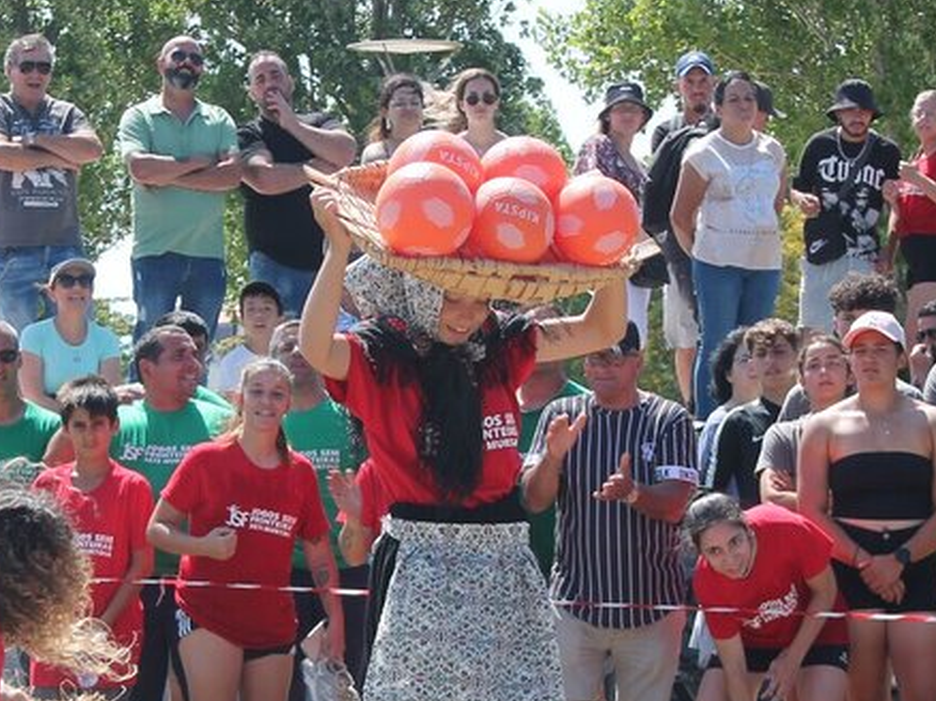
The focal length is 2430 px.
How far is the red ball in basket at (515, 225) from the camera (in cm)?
578.5
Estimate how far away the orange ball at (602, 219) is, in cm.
592.2
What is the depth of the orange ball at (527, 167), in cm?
603.9
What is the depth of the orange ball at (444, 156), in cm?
589.8
